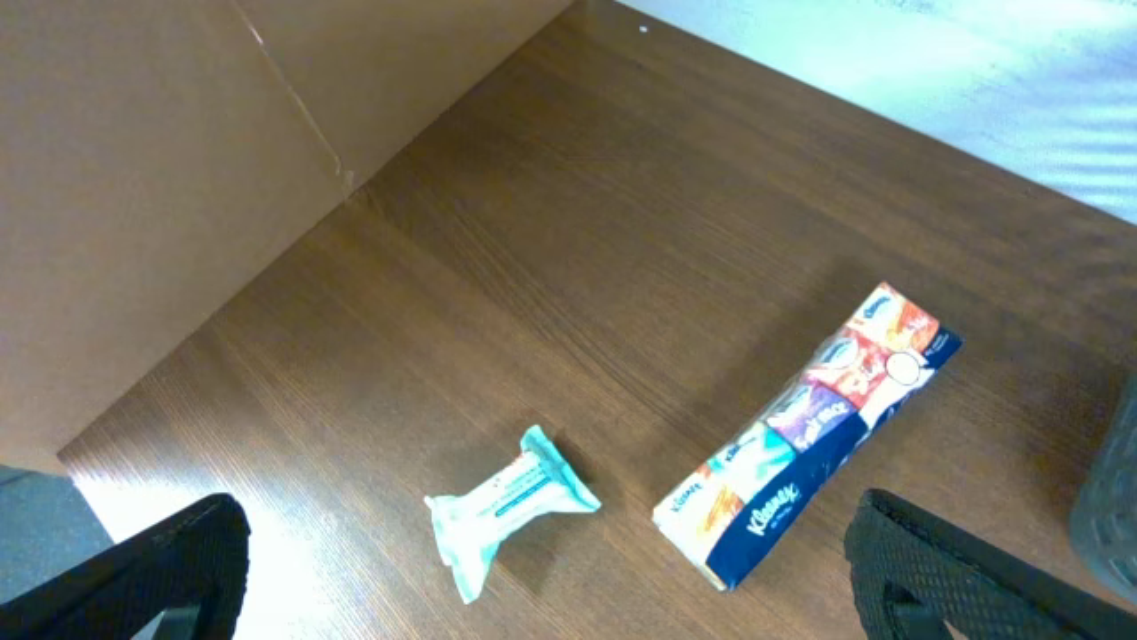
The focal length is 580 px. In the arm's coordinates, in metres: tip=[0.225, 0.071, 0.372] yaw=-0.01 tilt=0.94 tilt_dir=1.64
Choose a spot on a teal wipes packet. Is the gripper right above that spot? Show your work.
Teal wipes packet: pixel (535, 488)
Where the gripper would land: (619, 597)
Gap right in the picture ≈ -0.060 m
Gap up in the picture ≈ 0.073 m
Picture right, in the arm's axes = (cos(yaw), sin(yaw)) = (cos(-0.01), sin(-0.01)) = (1.000, -0.010)
Picture up, in the arm's axes = (-sin(yaw), cos(yaw)) = (0.010, 1.000)
Move = gap right × picture right + gap up × picture up = -0.060 × (1.000, -0.010) + 0.073 × (0.010, 1.000) = (-0.059, 0.074) m
Goal = tip + move = (0.225, 0.071) + (-0.059, 0.074) = (0.166, 0.145) m
Distance to move = √((-0.059)² + 0.074²) = 0.095 m
Lined up (within 0.02 m)? 0.095 ≥ 0.02, so no
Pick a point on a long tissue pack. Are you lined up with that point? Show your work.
Long tissue pack: pixel (732, 507)
Where the gripper would land: (619, 597)
Gap right in the picture ≈ 0.082 m
Gap up in the picture ≈ 0.056 m
Picture right, in the arm's axes = (cos(yaw), sin(yaw)) = (cos(-0.01), sin(-0.01)) = (1.000, -0.010)
Picture up, in the arm's axes = (-sin(yaw), cos(yaw)) = (0.010, 1.000)
Move = gap right × picture right + gap up × picture up = 0.082 × (1.000, -0.010) + 0.056 × (0.010, 1.000) = (0.083, 0.055) m
Goal = tip + move = (0.225, 0.071) + (0.083, 0.055) = (0.308, 0.126) m
Distance to move = √(0.083² + 0.055²) = 0.100 m
Lined up (within 0.02 m)? 0.100 ≥ 0.02, so no
